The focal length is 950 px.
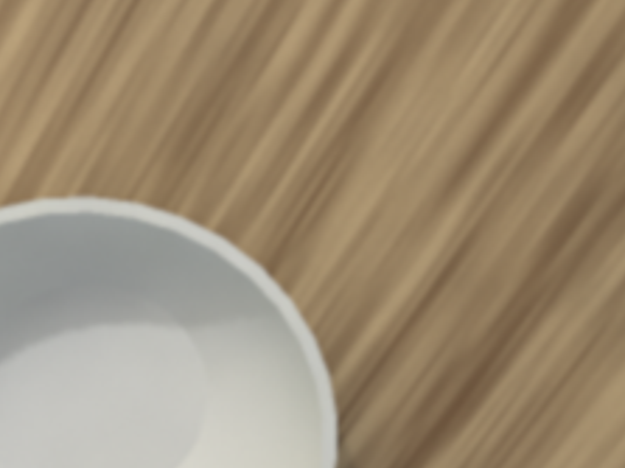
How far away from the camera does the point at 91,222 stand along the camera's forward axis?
0.655 feet

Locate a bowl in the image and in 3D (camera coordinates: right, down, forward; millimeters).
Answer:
(82, 430), at (-58, 49, 230)

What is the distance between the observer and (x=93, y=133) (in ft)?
0.72

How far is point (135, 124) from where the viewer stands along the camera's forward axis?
0.721 ft

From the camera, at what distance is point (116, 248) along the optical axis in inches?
8.35
